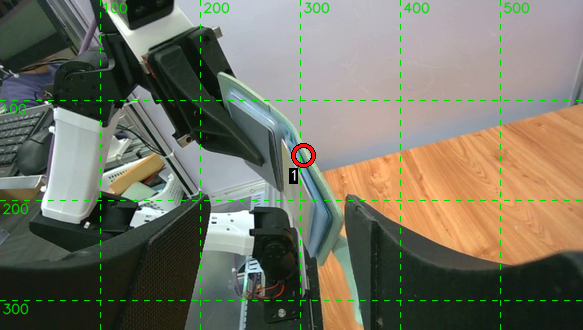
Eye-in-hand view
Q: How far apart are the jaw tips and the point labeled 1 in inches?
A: 2.0 inches.
